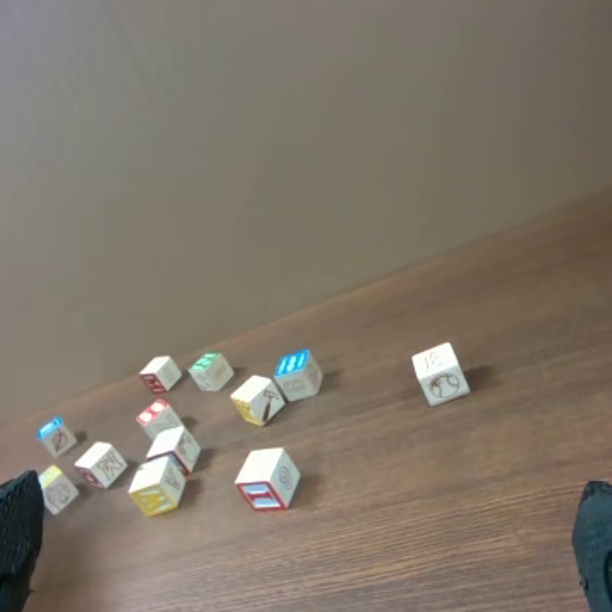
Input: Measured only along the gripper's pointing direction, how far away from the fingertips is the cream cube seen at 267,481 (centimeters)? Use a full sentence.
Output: The approach depth from the fingertips to the cream cube seen at 267,481 is about 21.1cm.
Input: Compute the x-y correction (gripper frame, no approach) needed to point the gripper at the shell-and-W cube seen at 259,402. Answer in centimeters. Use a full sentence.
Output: The alignment correction needed for the shell-and-W cube seen at 259,402 in the tool frame is 4.5cm to the left and 20.1cm down.
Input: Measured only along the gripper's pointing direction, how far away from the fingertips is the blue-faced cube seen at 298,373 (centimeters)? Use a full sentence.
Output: The approach depth from the fingertips to the blue-faced cube seen at 298,373 is about 33.4cm.
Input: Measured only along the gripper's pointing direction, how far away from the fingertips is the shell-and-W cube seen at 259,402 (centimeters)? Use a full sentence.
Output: The approach depth from the fingertips to the shell-and-W cube seen at 259,402 is about 32.4cm.
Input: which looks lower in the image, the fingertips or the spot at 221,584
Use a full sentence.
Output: The spot at 221,584 is lower in the image.
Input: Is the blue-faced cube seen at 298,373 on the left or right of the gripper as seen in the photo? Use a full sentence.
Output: The side of the gripper that the blue-faced cube seen at 298,373 is on is the left.
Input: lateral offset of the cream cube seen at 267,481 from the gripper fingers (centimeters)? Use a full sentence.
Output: To line the gripper up with the cream cube seen at 267,481, it needs to move 2.9cm to the left.
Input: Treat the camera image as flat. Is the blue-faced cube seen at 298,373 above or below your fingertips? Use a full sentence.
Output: In the camera image, the blue-faced cube seen at 298,373 is above the fingertips.
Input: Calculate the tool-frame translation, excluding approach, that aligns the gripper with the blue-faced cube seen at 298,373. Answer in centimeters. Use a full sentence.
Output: The alignment correction needed for the blue-faced cube seen at 298,373 in the tool frame is 1.2cm to the left and 17.9cm down.
